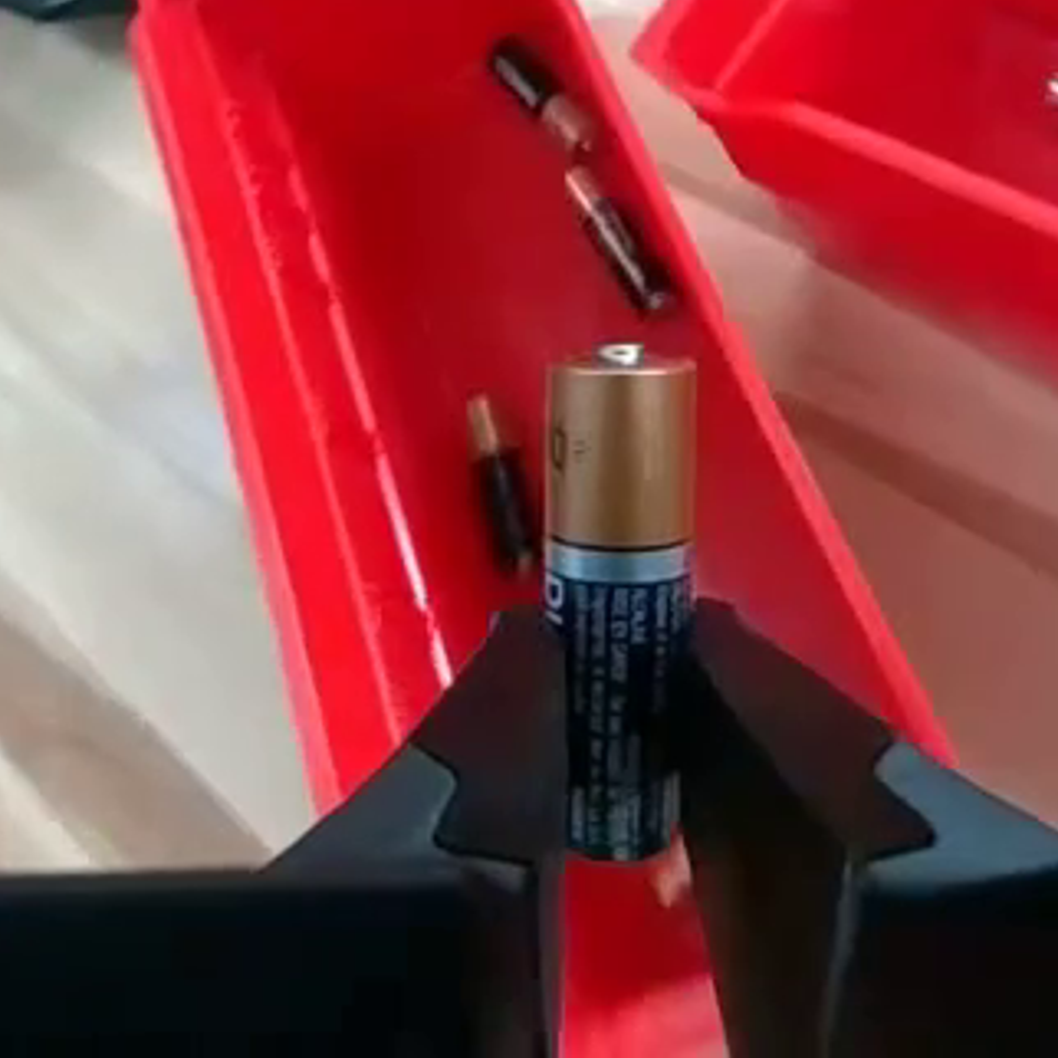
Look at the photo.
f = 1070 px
> How wide do my fingers need to spread to hold the copper-topped battery near <619, 389>?
Probably around 1.2 centimeters.
> For a 3 centimeters opening, is the black-and-copper battery near <619, 596> narrow enough?
Yes.
> Please estimate the real-world length of the black-and-copper battery near <619, 596>, taking its longest visible dimension.
Estimated 4.6 centimeters.
> Longest side of the copper-topped battery near <619, 389> — how long?
Estimated 1.7 centimeters.
